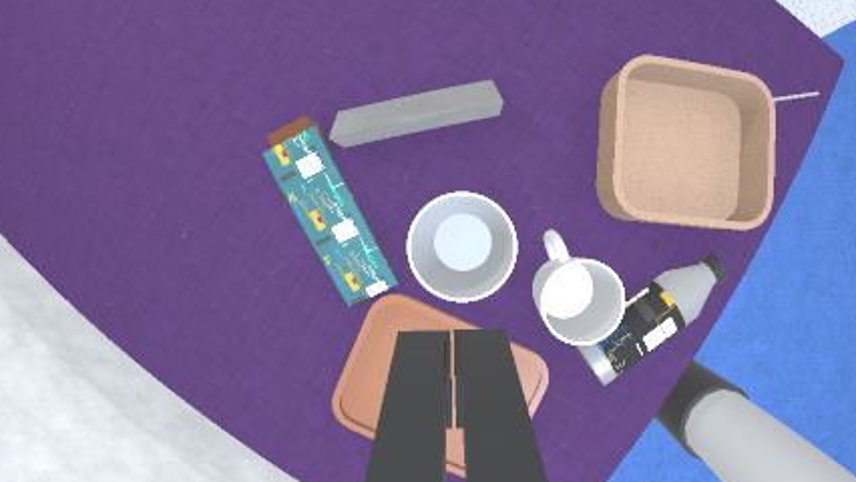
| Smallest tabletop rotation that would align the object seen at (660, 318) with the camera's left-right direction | 35 deg |
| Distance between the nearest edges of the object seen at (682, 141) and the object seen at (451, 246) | 10.2 centimeters |
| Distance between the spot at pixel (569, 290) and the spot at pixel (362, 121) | 25.7 centimeters |
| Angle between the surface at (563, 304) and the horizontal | 0 deg |
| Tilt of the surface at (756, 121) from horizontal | 90 deg |
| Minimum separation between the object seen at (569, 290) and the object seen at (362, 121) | 12.0 centimeters |
